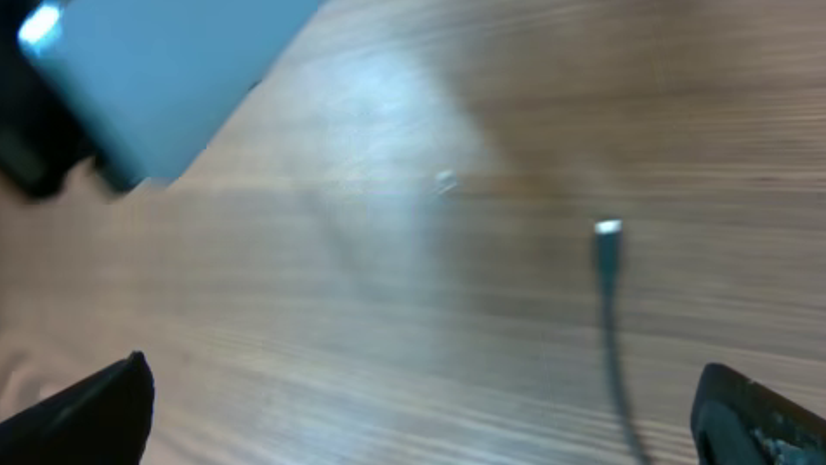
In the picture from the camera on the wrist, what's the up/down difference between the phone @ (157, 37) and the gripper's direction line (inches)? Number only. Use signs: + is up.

1.6

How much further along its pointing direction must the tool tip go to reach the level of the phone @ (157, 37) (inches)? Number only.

4.1

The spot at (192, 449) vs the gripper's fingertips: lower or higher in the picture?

lower

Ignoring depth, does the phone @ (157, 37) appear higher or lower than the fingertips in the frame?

higher

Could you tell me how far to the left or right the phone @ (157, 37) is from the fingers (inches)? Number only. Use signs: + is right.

-3.3

